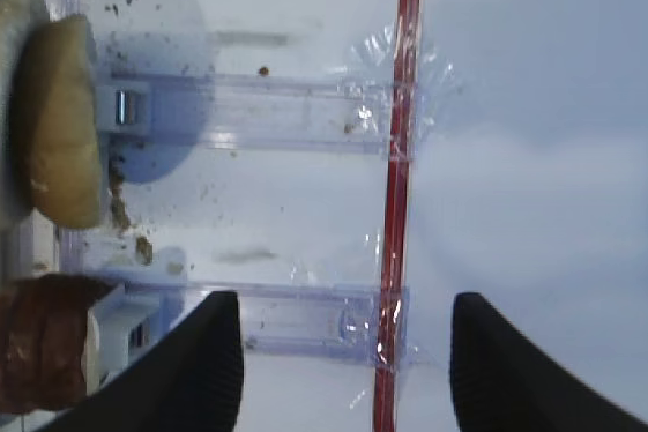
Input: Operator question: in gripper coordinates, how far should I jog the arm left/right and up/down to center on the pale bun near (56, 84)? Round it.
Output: Left: 10cm, up: 3cm.
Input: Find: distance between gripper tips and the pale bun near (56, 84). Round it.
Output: 14cm.
